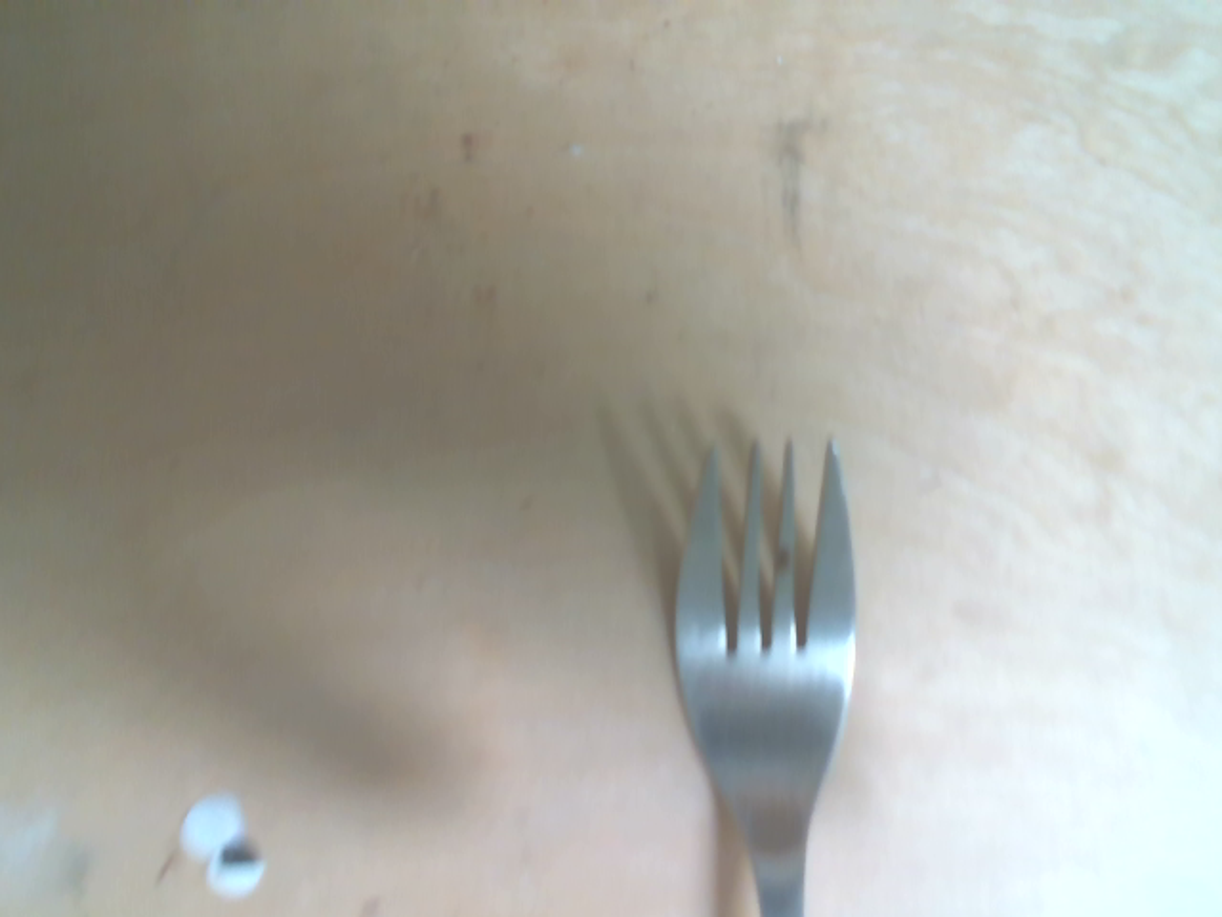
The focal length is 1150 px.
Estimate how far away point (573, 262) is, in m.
0.184
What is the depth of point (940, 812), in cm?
18.4
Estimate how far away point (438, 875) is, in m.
0.183
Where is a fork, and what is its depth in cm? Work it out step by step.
Location: (766, 698)
Opposite edges: (680, 679), (850, 679)
Size in pixels = 850 - 680 = 170 px
Actual size ≈ 2.7 cm
Distance = focal length * actual size / size in pixels = 1150 * 2.7 / 170 = 18.3 cm
